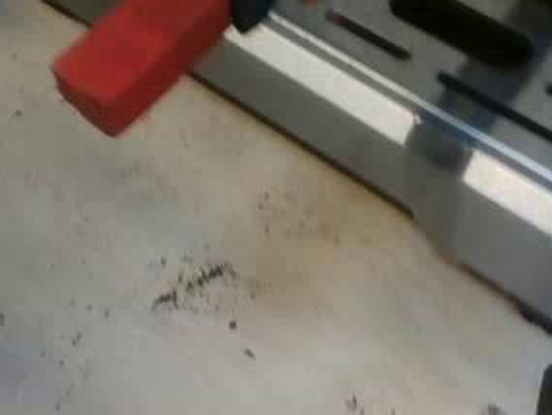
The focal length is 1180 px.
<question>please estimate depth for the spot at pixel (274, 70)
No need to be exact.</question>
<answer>44 cm</answer>
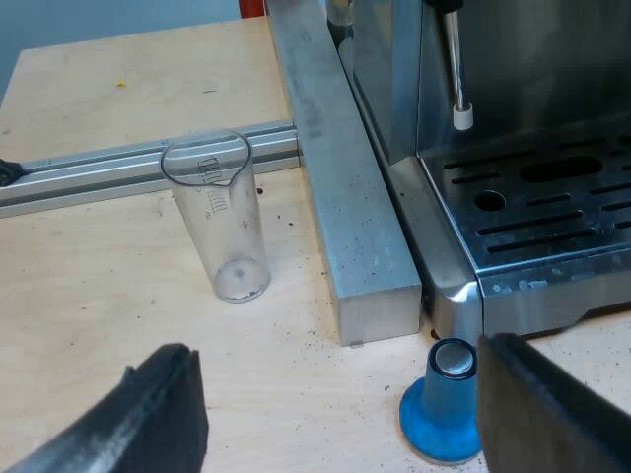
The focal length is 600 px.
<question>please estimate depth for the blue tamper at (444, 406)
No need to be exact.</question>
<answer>31 cm</answer>
